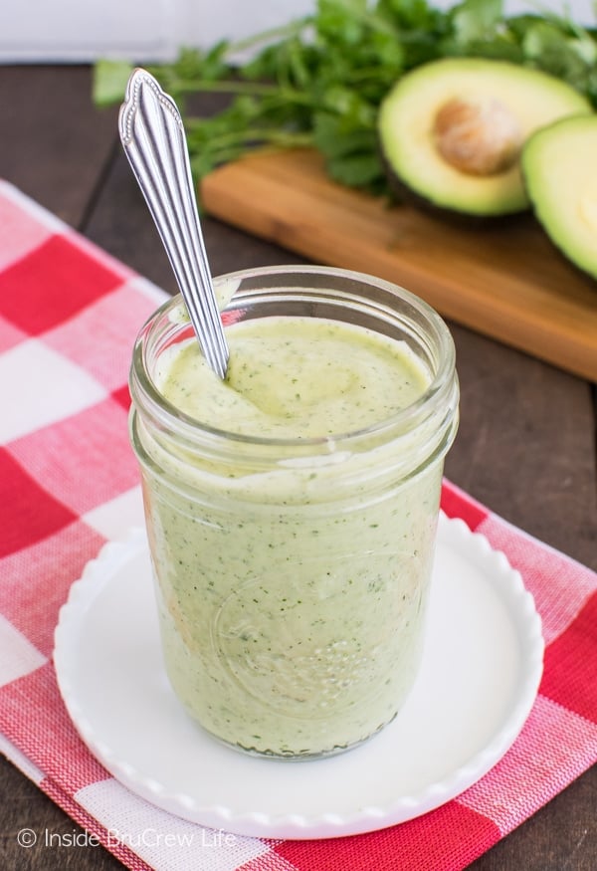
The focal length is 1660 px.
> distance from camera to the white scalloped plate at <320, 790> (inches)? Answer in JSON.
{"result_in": 15.3}
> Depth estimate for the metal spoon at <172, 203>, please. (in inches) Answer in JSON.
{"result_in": 14.6}
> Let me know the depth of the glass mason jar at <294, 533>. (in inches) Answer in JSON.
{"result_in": 14.1}
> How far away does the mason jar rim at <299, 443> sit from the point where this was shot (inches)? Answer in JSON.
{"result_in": 13.6}
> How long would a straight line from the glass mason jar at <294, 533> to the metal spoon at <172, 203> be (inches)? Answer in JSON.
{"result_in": 3.1}
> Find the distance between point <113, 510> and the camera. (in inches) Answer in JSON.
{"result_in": 19.4}
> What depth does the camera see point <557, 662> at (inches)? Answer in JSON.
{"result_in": 17.0}
